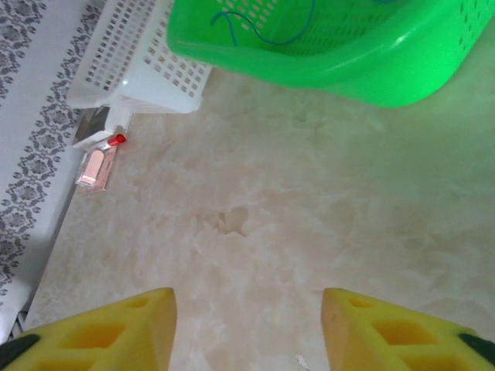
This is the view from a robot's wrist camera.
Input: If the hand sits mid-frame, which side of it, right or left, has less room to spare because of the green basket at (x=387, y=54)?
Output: right
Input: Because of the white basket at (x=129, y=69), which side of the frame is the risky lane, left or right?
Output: left
